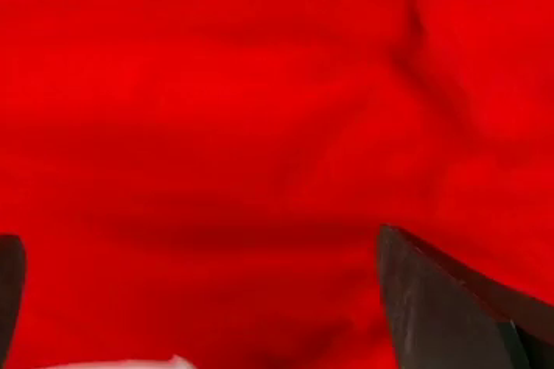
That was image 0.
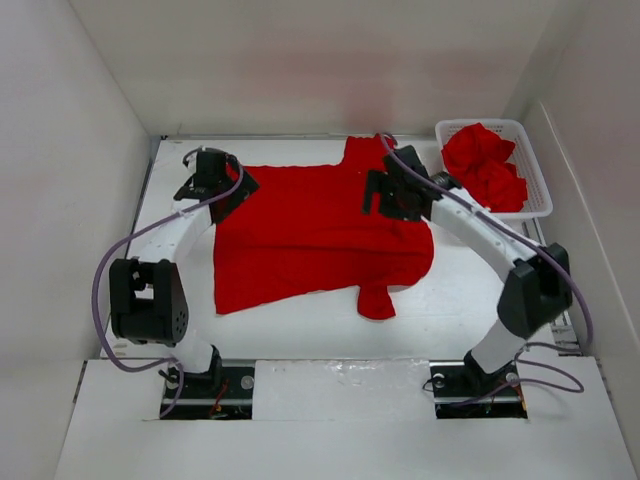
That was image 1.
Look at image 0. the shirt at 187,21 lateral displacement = 9 mm to the left
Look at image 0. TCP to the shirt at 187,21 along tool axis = 142 mm
